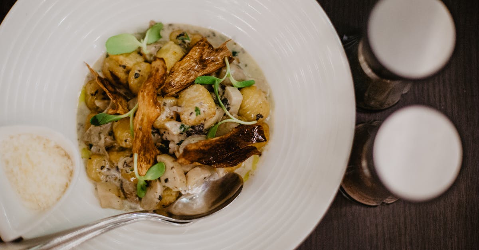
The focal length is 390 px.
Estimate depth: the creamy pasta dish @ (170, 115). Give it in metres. 0.274 m
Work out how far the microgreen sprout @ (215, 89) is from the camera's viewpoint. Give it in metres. 0.277 m
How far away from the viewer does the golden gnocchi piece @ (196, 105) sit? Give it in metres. 0.267 m
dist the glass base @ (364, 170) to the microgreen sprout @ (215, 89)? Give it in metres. 0.123 m
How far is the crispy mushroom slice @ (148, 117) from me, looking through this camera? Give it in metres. 0.258 m
